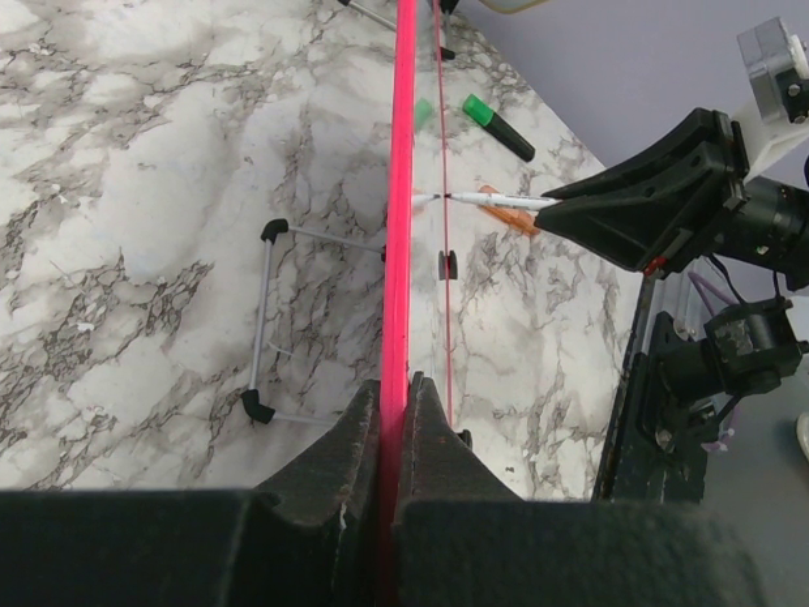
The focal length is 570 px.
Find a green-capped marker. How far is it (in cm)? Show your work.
Pixel: (474, 107)
Edges: (466, 100), (533, 157)
Span in pixels = √((533 − 466)² + (157 − 100)²) = 88 px
True span ≈ 10.5 cm
Depth = focal length × true span / span in pixels = 570 × 10.5 / 88 = 68.0 cm
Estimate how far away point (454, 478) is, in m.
0.08
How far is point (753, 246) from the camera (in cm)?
36.7
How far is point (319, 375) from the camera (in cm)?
40.2
